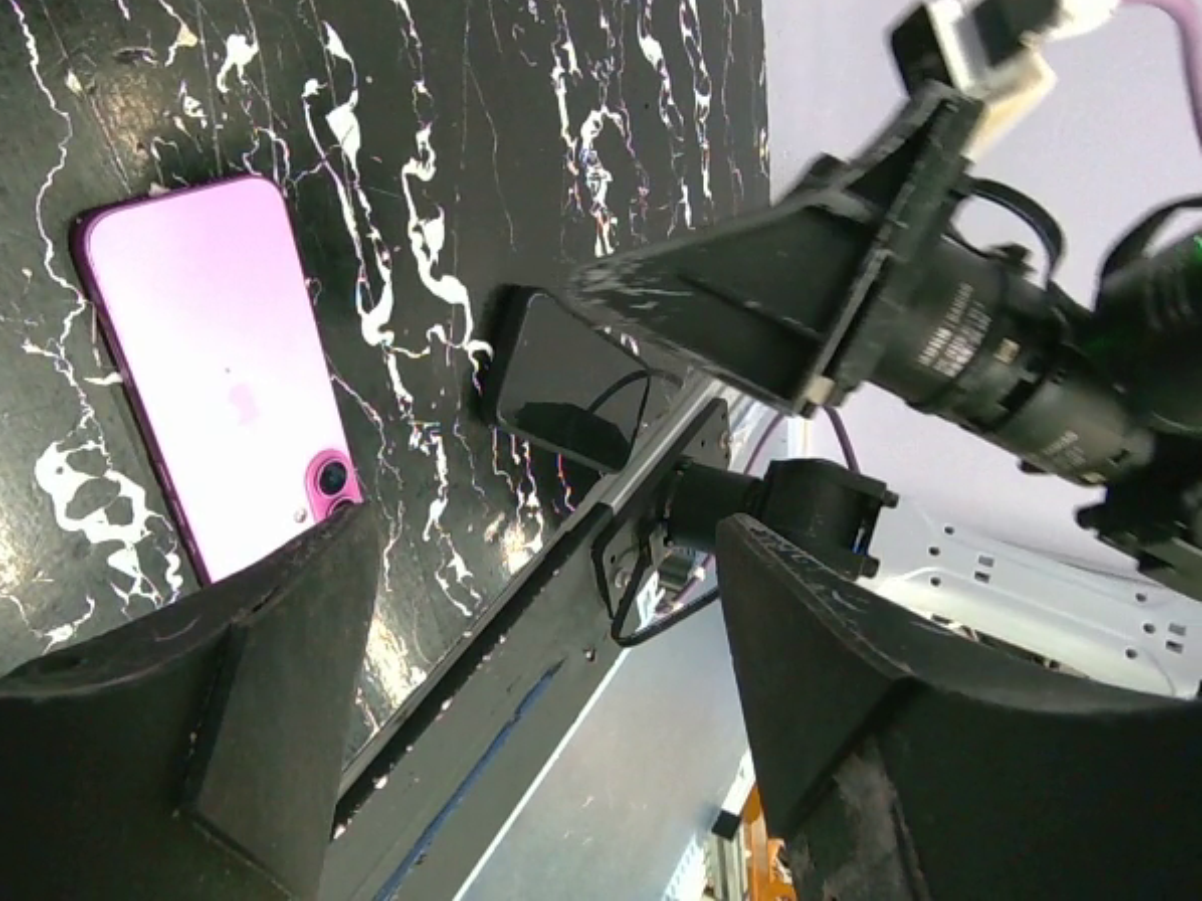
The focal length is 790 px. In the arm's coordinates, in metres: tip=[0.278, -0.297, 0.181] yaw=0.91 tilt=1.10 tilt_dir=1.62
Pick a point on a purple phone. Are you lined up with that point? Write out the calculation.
Purple phone: pixel (193, 276)
Spot straight below the gripper: (100, 409)
Error right in the image ≈ 0.029 m
Error up in the image ≈ 0.039 m
Image right, in the arm's axes = (cos(yaw), sin(yaw)) = (cos(0.91), sin(0.91)) = (0.614, 0.790)
Image up, in the arm's axes = (-sin(yaw), cos(yaw)) = (-0.790, 0.614)
Move = error right · image right + error up · image up = 0.029 · (0.614, 0.790) + 0.039 · (-0.790, 0.614) = (-0.013, 0.047) m
New position = tip + move = (0.278, -0.297) + (-0.013, 0.047) = (0.265, -0.250) m
Distance to move = √((-0.013)² + 0.047²) = 0.049 m
Lined up (within 0.02 m)? 0.049 ≥ 0.02, so no
